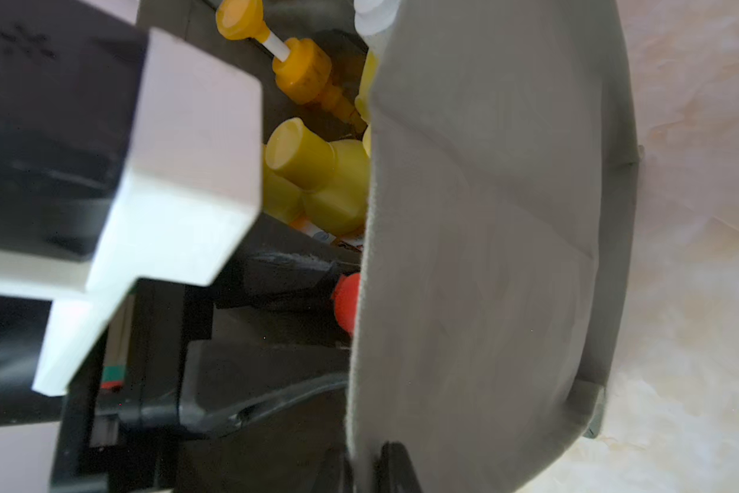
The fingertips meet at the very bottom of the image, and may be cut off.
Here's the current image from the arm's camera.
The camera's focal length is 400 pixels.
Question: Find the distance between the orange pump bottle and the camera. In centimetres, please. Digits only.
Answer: 24.6

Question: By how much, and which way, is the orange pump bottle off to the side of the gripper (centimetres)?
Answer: left: 4.4

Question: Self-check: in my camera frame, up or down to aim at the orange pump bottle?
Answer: up

